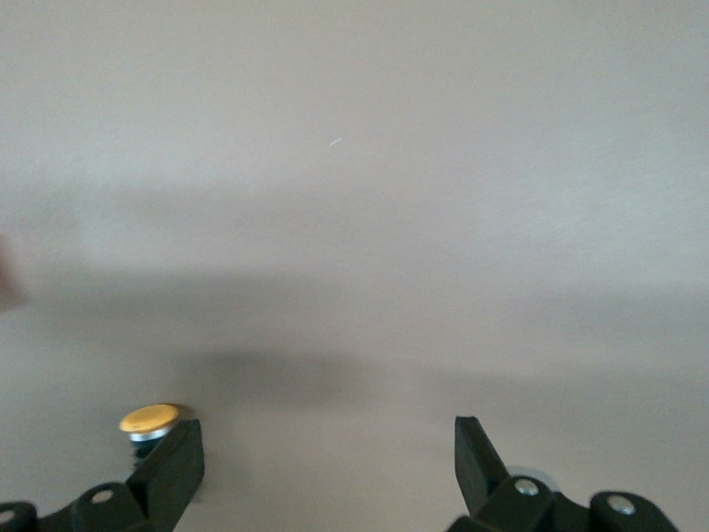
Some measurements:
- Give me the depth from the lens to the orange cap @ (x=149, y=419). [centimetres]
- I'd estimate 33.1 centimetres.
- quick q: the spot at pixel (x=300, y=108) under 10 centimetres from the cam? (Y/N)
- N.
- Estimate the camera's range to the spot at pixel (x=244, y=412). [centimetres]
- That's 34.1 centimetres.
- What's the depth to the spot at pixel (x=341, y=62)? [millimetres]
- Roughly 320 millimetres.
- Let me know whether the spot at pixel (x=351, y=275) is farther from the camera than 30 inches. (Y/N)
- N.
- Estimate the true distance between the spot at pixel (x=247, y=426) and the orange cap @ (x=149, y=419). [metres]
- My estimate is 0.076 metres.
